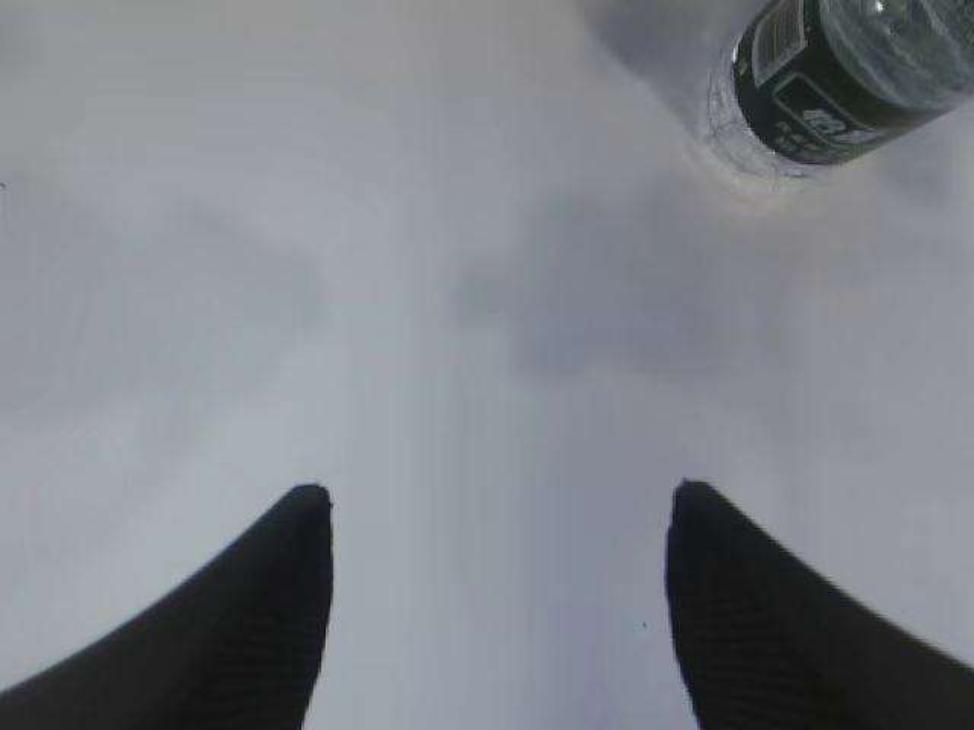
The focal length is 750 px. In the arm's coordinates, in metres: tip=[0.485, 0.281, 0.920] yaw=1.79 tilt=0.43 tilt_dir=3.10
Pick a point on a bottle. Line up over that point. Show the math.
Bottle: pixel (824, 79)
Going straight down, the gripper lands at: (445, 448)
Error right in the image: about 0.098 m
Error up in the image: about 0.109 m
Image right, in the arm's axes = (cos(yaw), sin(yaw)) = (cos(1.79), sin(1.79)) = (-0.217, 0.976)
Image up, in the arm's axes = (-sin(yaw), cos(yaw)) = (-0.976, -0.217)
Move = error right * image right + error up * image up = 0.098 * (-0.217, 0.976) + 0.109 * (-0.976, -0.217) = (-0.128, 0.072) m
New position = tip + move = (0.485, 0.281) + (-0.128, 0.072) = (0.357, 0.353) m
Length of the move = sqrt((-0.128)^2 + 0.072^2) = 0.147 m
Lined up to begin with (within 0.02 m)? 0.147 >= 0.02, so no
